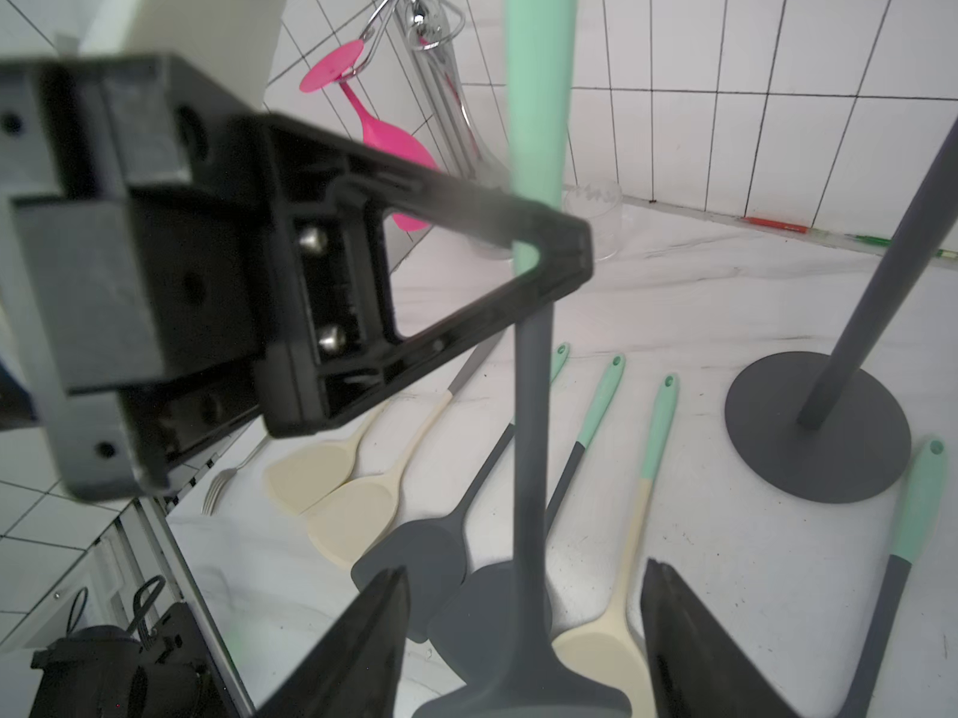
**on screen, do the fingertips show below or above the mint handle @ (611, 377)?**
In the camera image, the fingertips are below the mint handle @ (611, 377).

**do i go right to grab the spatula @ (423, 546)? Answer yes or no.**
No.

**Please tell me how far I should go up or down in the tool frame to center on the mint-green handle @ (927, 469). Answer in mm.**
You'd move 130 millimeters down.

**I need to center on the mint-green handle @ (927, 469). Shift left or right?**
The answer is right.

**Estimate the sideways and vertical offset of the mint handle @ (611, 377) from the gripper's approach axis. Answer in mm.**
Move the gripper 98 millimeters to the right and 131 millimeters down.

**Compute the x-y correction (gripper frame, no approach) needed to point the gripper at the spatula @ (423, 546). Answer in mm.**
The alignment correction needed for the spatula @ (423, 546) in the gripper frame is 99 millimeters to the left and 245 millimeters down.

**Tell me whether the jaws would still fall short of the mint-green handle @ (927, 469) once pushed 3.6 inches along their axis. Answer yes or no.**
Yes.

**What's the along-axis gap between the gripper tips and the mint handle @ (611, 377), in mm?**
Around 333 millimeters forward.

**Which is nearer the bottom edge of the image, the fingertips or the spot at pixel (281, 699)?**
The spot at pixel (281, 699) is nearer the bottom of the image than the fingertips.

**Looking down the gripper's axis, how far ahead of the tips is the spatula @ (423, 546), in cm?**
21.5 centimeters in the pointing direction.

